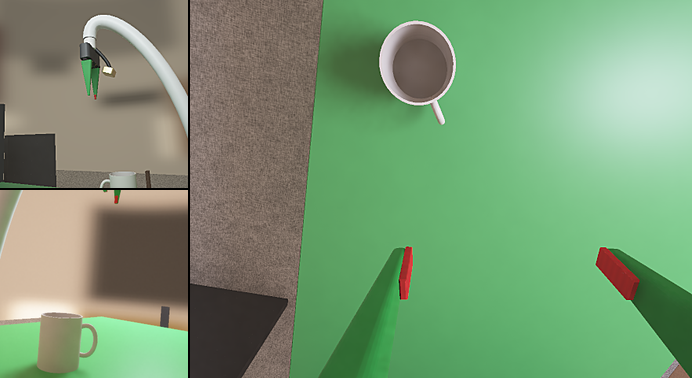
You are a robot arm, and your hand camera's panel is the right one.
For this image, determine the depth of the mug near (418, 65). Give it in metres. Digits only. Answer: 0.413
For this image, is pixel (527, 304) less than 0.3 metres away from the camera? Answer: No.
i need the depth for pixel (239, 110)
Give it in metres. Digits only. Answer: 1.110
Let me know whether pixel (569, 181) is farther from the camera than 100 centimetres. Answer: No.
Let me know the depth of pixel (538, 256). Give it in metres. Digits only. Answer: 0.559
